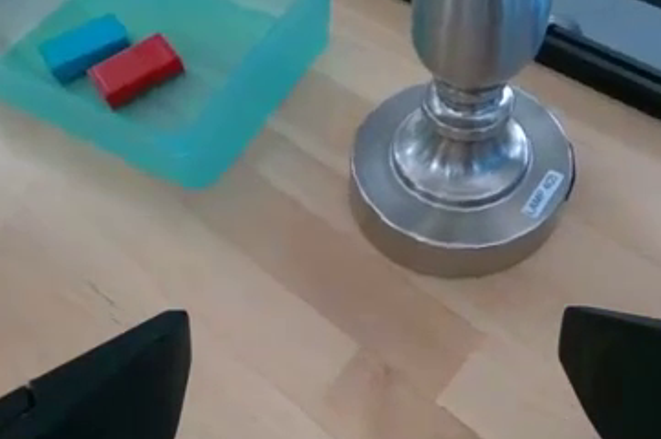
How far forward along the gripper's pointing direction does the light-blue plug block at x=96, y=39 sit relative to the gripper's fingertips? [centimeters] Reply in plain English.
To be level with the light-blue plug block at x=96, y=39, the gripper must still advance 37.9 cm.
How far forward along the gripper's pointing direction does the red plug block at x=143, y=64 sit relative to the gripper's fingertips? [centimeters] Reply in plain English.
To be level with the red plug block at x=143, y=64, the gripper must still advance 35.2 cm.
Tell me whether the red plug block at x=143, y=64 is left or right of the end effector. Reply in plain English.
To reach the red plug block at x=143, y=64, the hand has to go left.
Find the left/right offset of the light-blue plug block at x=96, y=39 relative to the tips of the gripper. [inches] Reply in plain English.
Lining my fingers up with the light-blue plug block at x=96, y=39 takes a sideways move of 7.4 in to the left.
